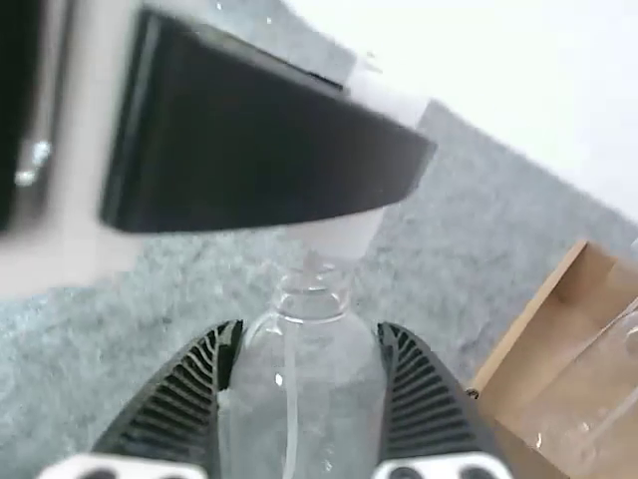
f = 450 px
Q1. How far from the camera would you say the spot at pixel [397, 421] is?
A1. approx. 8.6cm

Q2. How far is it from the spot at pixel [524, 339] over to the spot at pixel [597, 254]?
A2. approx. 6.8cm

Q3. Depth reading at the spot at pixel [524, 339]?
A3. approx. 27.8cm

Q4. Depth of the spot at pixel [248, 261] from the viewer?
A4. approx. 28.0cm

